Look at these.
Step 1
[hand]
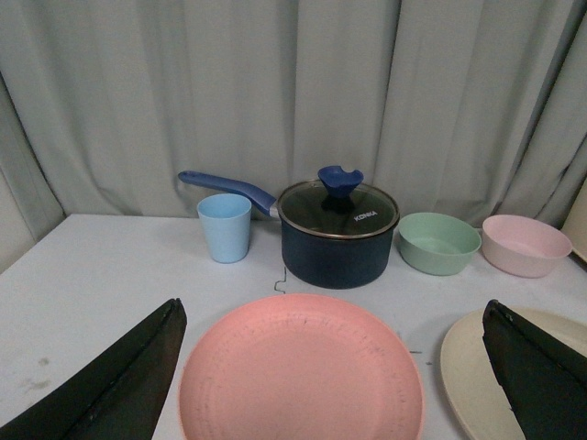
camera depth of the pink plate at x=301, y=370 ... 0.382 m
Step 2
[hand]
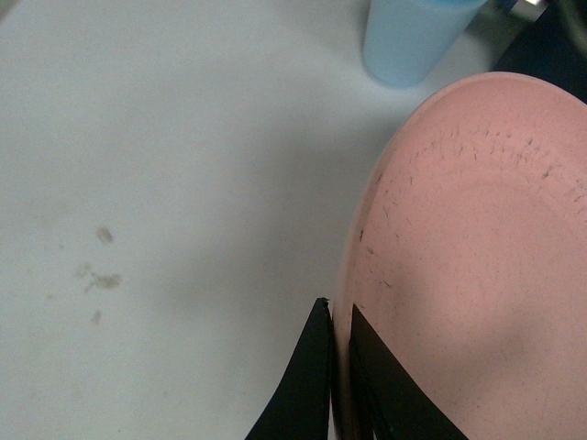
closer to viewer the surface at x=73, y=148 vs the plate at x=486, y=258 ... the plate at x=486, y=258
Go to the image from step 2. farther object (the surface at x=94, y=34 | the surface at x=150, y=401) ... the surface at x=94, y=34
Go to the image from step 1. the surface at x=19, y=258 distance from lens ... 0.566 m
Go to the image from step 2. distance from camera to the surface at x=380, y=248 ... 0.131 m
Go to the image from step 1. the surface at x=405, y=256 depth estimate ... 0.545 m
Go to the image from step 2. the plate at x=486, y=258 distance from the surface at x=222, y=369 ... 0.157 m
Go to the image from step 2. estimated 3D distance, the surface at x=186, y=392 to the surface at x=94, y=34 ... 0.293 m
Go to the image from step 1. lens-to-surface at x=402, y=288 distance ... 0.509 m
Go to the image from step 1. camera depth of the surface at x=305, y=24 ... 0.452 m
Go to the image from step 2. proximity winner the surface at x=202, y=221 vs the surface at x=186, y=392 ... the surface at x=186, y=392
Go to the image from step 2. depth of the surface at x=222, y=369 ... 0.217 m
